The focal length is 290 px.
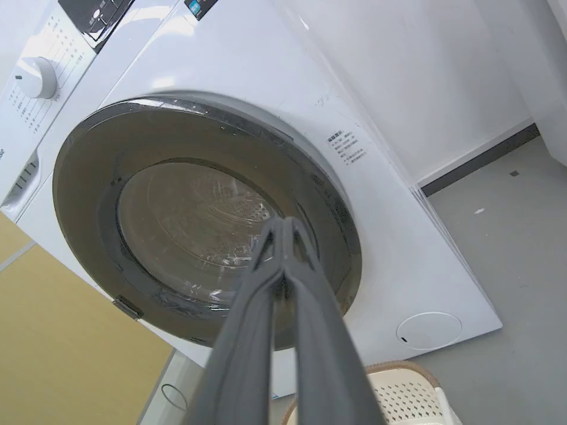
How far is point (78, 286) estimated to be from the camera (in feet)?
3.429

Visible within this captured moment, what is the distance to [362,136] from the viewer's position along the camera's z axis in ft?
1.183

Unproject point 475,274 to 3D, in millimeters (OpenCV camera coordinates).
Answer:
(428, 139, 648)

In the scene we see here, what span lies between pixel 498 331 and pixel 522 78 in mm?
498

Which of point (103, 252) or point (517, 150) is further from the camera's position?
point (517, 150)

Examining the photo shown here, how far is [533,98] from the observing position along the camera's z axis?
0.587m

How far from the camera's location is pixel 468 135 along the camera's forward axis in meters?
0.822

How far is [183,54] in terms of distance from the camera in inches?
13.35

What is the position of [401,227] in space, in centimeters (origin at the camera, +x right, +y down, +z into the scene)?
(17.1, 2.1, 42.5)

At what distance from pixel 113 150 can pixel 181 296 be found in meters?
0.310

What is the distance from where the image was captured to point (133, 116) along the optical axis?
0.335 m

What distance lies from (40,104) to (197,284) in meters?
0.392

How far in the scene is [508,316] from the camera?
0.544 meters

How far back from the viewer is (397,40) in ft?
2.349

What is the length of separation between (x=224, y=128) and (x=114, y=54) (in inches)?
7.47

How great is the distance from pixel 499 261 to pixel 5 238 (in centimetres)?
143.2

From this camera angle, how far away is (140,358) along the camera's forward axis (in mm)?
1113

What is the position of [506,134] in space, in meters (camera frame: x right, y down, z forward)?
(0.625, -0.220, 0.807)

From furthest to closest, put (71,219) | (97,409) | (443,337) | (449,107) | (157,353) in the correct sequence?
(157,353) → (97,409) → (449,107) → (443,337) → (71,219)

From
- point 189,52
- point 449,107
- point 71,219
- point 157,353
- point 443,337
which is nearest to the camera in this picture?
point 189,52

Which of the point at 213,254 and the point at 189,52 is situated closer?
the point at 189,52

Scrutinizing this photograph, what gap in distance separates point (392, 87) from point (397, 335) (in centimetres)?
61.8
